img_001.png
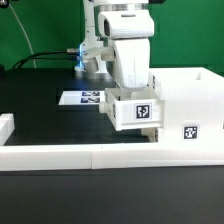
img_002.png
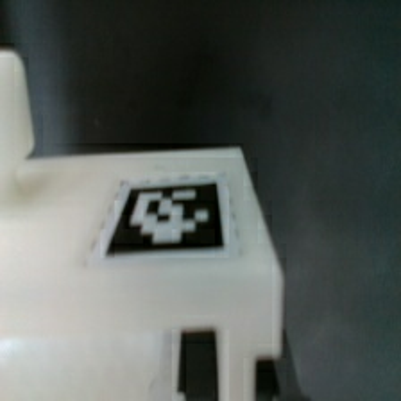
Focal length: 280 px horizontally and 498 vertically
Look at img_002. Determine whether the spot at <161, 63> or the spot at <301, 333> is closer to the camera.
The spot at <161, 63>
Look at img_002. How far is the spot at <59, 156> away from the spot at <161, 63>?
About 56mm
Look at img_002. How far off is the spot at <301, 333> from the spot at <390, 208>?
About 57mm
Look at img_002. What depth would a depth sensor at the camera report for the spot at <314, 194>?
About 139mm
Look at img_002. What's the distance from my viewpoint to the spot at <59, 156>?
About 137mm
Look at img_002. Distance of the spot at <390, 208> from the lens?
About 139mm
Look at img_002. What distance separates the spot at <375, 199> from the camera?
About 138mm
